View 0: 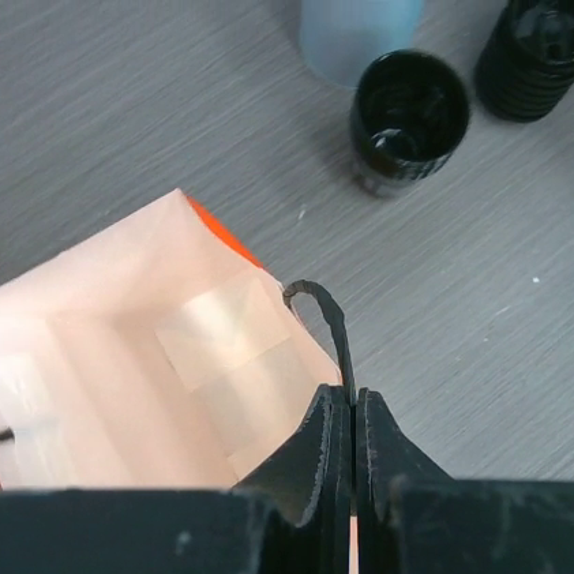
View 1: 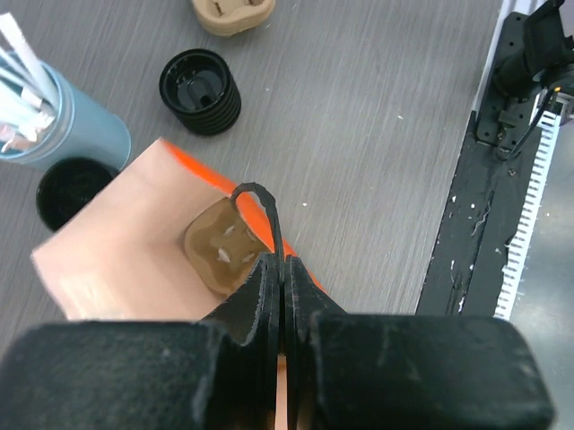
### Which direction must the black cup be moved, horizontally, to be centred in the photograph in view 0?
Left.

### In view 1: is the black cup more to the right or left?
Left.

